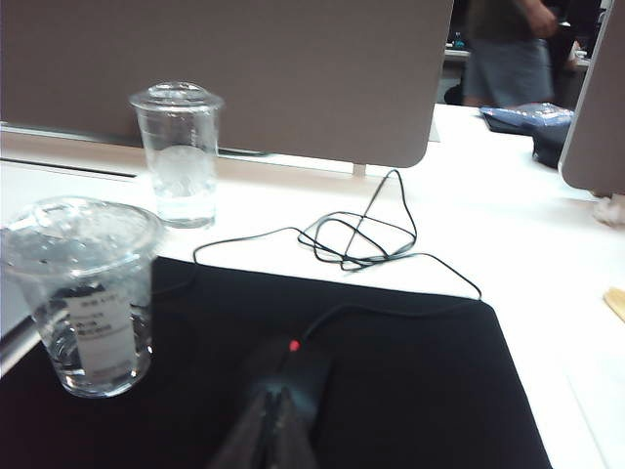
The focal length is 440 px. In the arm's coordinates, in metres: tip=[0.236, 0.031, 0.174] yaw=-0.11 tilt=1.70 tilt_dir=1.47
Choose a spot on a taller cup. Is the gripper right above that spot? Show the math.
Taller cup: at (177, 111)
Spot straight below the gripper: below the picture
Gap right in the picture: about -0.136 m
Gap up in the picture: about 0.371 m
Picture right, in the arm's axes = (cos(yaw), sin(yaw)) = (cos(-0.11), sin(-0.11)) = (0.994, -0.110)
Picture up, in the arm's axes = (-sin(yaw), cos(yaw)) = (0.110, 0.994)
Move = gap right * picture right + gap up * picture up = -0.136 * (0.994, -0.110) + 0.371 * (0.110, 0.994) = (-0.094, 0.384) m
New position = tip + move = (0.236, 0.031) + (-0.094, 0.384) = (0.142, 0.415) m
Length of the move = sqrt((-0.094)^2 + 0.384^2) = 0.395 m
Lined up (within 0.02 m)? 0.395 >= 0.02, so no
